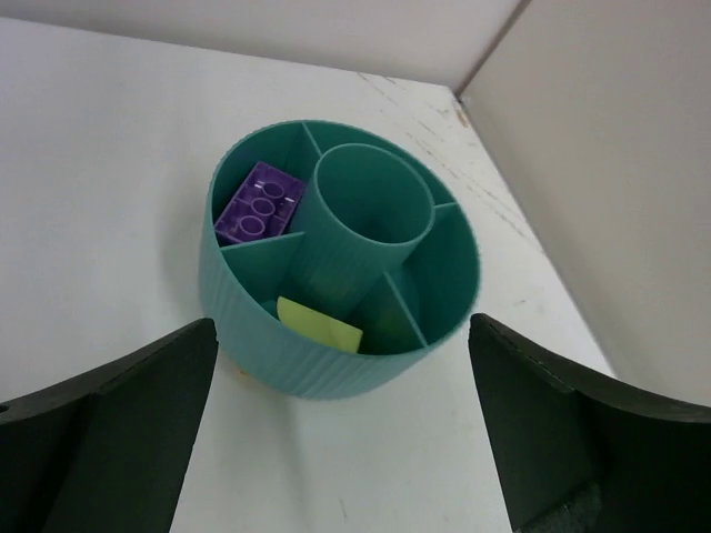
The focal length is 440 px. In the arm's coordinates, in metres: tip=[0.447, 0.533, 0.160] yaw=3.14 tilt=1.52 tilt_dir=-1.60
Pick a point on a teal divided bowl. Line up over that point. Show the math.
Teal divided bowl: at (376, 252)
Going straight down, the gripper lands at: (256, 432)
Error right in the image ≈ 0.022 m
Error up in the image ≈ 0.049 m
Image right, in the arm's axes = (cos(yaw), sin(yaw)) = (cos(3.14), sin(3.14)) = (-1.000, 0.002)
Image up, in the arm's axes = (-sin(yaw), cos(yaw)) = (-0.002, -1.000)
Move = error right × image right + error up × image up = 0.022 × (-1.000, 0.002) + 0.049 × (-0.002, -1.000) = (-0.022, -0.049) m
Goal = tip + move = (0.447, 0.533) + (-0.022, -0.049) = (0.425, 0.484) m
Length of the move = √((-0.022)² + (-0.049)²) = 0.054 m
Lined up to begin with (within 0.02 m)? 0.054 ≥ 0.02, so no
